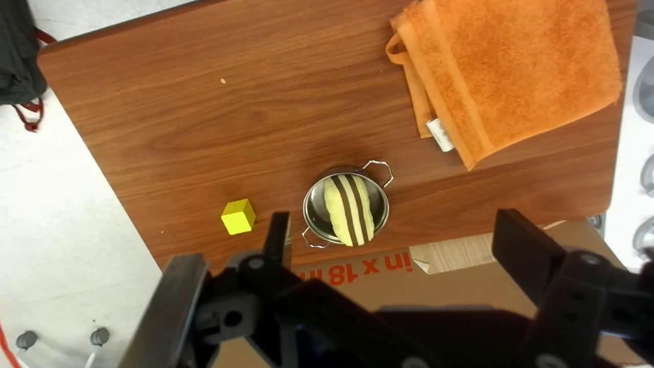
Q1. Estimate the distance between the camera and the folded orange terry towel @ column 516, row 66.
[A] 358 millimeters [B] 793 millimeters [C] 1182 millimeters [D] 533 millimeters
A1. A

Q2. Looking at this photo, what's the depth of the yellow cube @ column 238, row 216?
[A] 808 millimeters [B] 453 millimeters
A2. B

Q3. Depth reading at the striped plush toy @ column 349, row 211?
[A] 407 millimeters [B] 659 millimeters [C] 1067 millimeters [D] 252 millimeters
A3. A

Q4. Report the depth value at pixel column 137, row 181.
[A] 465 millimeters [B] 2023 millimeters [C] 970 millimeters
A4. A

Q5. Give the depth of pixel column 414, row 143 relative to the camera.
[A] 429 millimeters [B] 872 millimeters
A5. A

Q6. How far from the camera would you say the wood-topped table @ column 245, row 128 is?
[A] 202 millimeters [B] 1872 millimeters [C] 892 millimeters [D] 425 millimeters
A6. D

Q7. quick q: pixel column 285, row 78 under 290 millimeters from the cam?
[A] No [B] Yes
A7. A

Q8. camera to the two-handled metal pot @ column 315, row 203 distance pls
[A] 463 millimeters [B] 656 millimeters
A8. A

